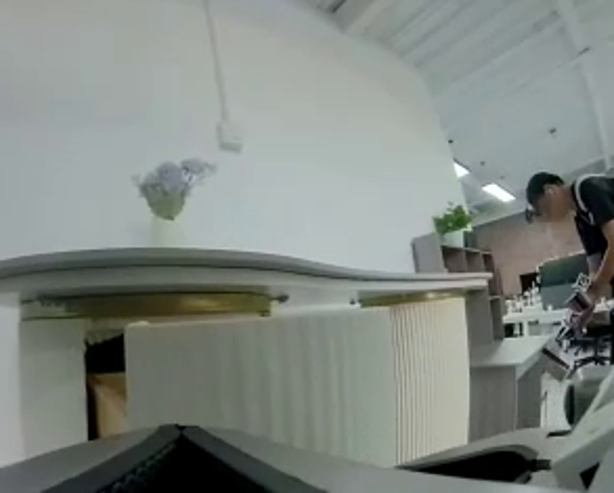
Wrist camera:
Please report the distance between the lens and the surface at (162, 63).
around 996 mm
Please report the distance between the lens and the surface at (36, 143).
around 634 mm
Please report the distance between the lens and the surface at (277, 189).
around 1175 mm
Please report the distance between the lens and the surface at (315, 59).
around 1656 mm
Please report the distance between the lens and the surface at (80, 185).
around 697 mm
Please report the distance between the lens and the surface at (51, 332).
around 256 mm
